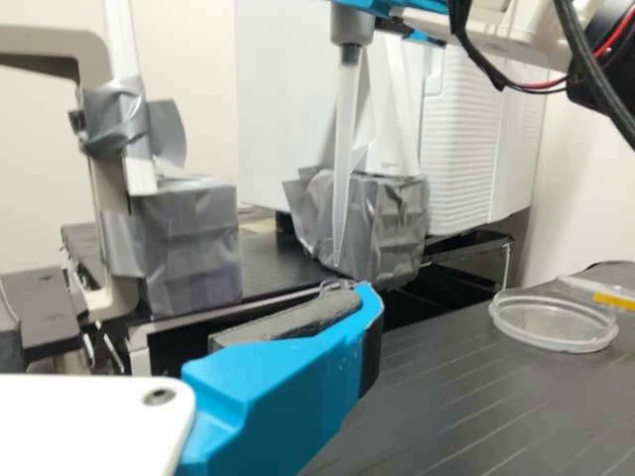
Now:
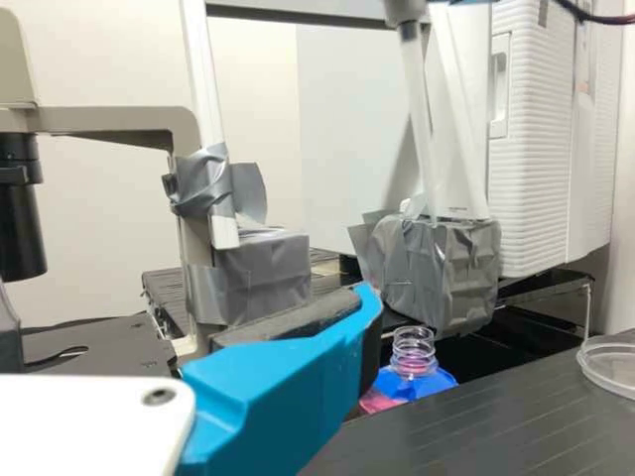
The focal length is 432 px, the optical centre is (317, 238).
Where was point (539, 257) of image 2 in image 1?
[464, 216]
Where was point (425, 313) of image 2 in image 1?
[354, 268]
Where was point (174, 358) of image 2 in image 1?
[85, 312]
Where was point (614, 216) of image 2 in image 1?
[536, 181]
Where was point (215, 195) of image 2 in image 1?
[129, 135]
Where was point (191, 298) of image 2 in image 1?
[105, 248]
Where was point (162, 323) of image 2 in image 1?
[81, 278]
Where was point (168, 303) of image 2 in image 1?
[87, 258]
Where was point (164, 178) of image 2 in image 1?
[71, 113]
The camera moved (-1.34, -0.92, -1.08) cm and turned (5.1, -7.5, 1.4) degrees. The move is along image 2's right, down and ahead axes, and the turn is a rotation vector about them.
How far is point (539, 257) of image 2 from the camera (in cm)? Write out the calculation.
Same point in image 1: (464, 216)
Lens distortion: small
With the camera's turn undone = (464, 216) rotated by (-5.1, 7.5, -1.4) degrees = (530, 250)
Parallax in x = 530 - 539 = -9 px, too small to triangulate
Depth by eye: about 52.8 cm
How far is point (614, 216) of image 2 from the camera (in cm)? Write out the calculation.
Same point in image 1: (536, 181)
Lens distortion: small
With the camera's turn undone = (536, 181) rotated by (-5.1, 7.5, -1.4) degrees = (609, 210)
Parallax in y = 210 - 216 = -6 px, too small to triangulate
Depth by eye: about 70.9 cm
